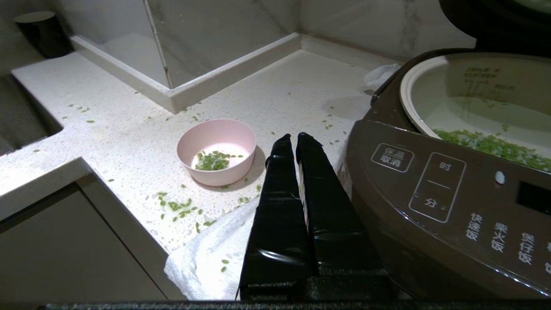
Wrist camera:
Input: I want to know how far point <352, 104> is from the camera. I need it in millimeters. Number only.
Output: 551
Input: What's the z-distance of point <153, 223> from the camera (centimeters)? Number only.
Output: 36.3
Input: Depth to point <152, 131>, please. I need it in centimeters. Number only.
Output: 50.4
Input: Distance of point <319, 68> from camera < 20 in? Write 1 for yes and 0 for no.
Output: 0
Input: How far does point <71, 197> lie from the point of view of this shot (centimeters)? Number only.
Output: 48.9
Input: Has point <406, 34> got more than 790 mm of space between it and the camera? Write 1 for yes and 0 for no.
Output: 0
